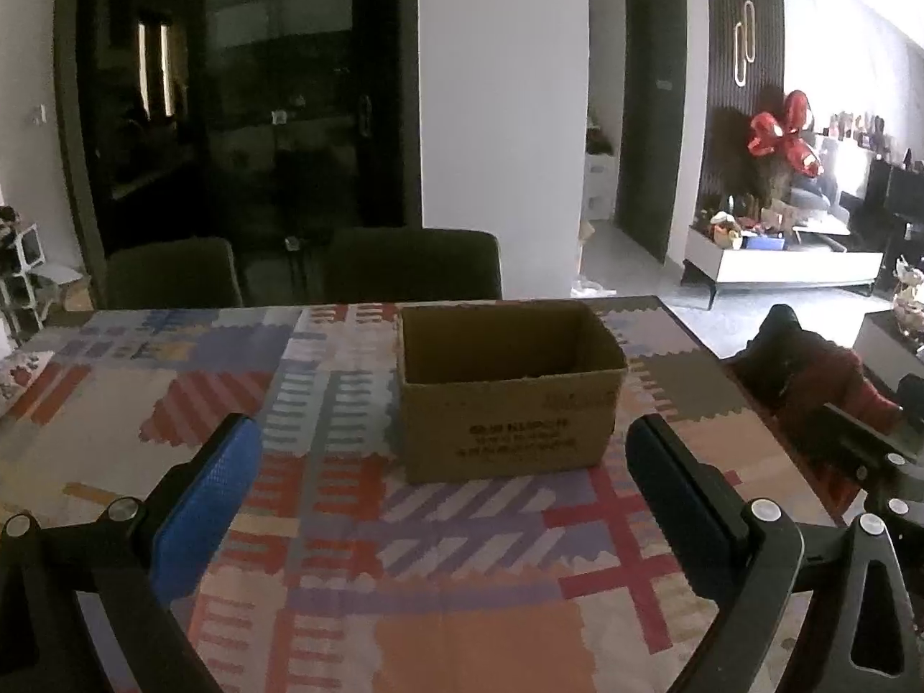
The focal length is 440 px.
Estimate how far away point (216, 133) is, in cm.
148.6
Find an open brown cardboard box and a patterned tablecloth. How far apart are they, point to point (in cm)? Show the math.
Open brown cardboard box: at (507, 401), depth ≈ 41.5 cm
Patterned tablecloth: at (376, 559), depth ≈ 38.0 cm
Difference in the image plane ≈ 20.6 cm
Depth difference = 41.5 - 38.0 = 3.5 cm
Straight-line distance = √(difference in the image plane² + depth difference²) = √(20.6² + 3.5²) = 20.9 cm
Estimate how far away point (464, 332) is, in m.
0.546
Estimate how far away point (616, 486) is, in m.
0.452
